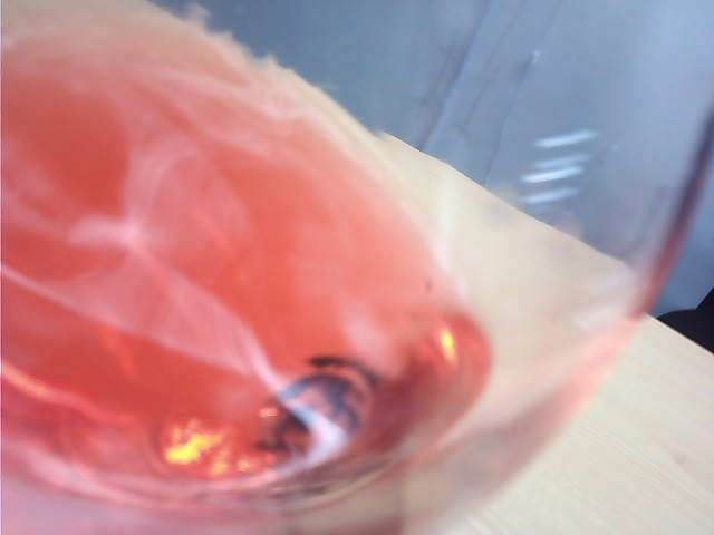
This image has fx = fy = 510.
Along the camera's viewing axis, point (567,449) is 360 mm out.
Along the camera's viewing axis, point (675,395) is 462 mm out.
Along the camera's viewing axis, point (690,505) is 363 mm out.
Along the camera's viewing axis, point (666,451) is 398 mm out.
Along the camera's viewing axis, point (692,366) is 512 mm out.
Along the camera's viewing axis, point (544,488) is 327 mm out.
